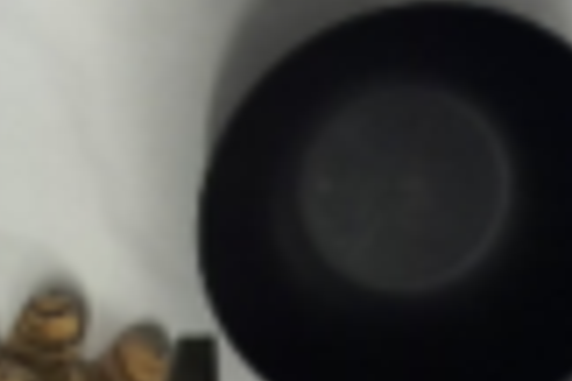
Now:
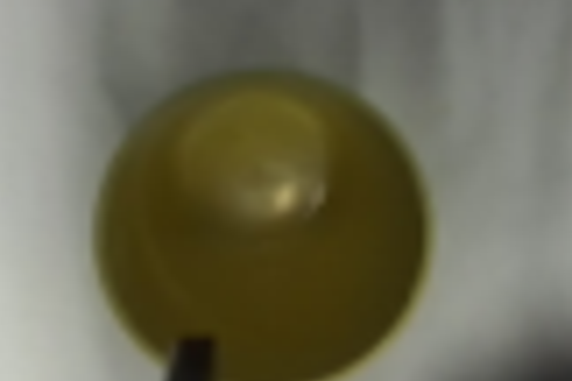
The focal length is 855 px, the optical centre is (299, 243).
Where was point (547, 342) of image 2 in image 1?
out of view
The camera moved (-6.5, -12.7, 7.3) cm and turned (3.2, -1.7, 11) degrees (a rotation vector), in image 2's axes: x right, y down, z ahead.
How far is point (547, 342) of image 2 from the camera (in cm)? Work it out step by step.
Match in image 1: out of view, so can't triangulate
Depth ≈ 29.3 cm
